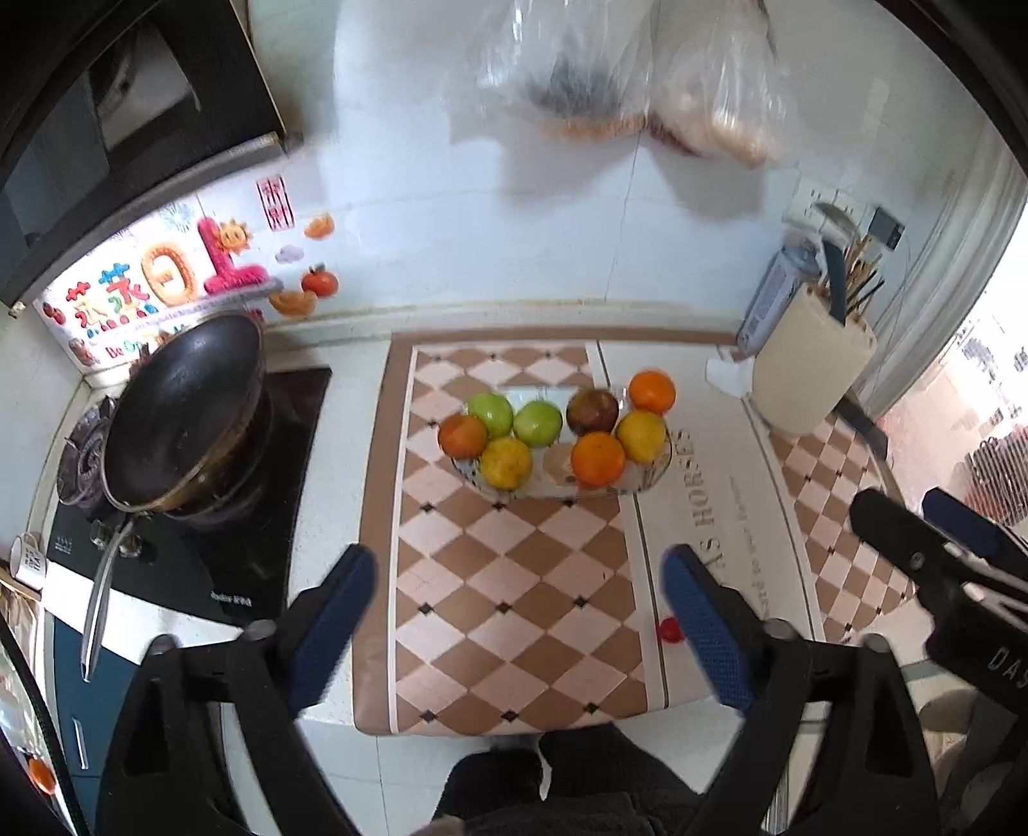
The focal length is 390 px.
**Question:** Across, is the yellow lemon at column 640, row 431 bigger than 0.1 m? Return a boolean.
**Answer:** False

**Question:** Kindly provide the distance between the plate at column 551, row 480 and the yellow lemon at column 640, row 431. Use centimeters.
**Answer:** 12 cm.

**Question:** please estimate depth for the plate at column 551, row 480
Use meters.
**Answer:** 0.47 m.

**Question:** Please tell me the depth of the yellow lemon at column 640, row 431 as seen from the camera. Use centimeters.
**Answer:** 44 cm.

